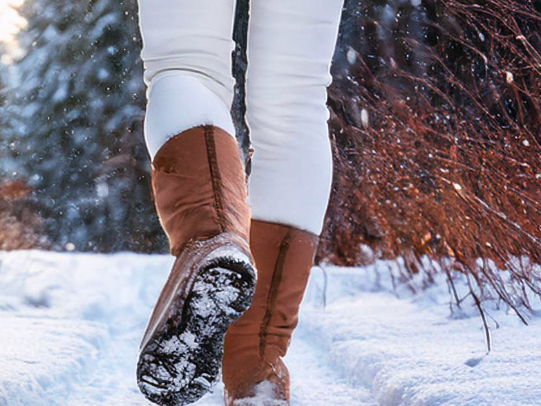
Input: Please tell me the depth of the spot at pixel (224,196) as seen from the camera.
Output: 4.6 ft
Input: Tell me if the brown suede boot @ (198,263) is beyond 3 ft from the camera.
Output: yes
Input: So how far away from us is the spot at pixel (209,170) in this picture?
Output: 4.7 ft
